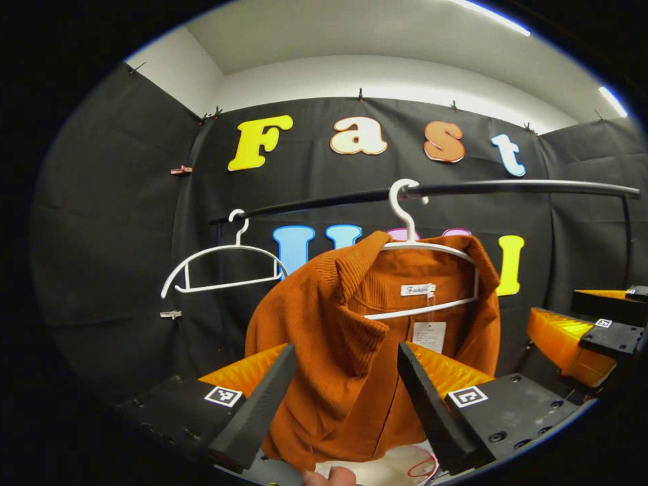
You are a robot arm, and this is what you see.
| the spot at (x=274, y=131) range from camera | 85.5 cm. |
| distance from camera to the spot at (x=212, y=308) | 83.3 cm. |
| the spot at (x=300, y=136) z-depth | 84.1 cm. |
| proximity winner the spot at (x=519, y=290) vs the spot at (x=471, y=356) | The spot at (x=471, y=356). |
| depth at the spot at (x=447, y=261) | 26.9 cm. |
| the spot at (x=463, y=355) range from camera | 24.0 cm. |
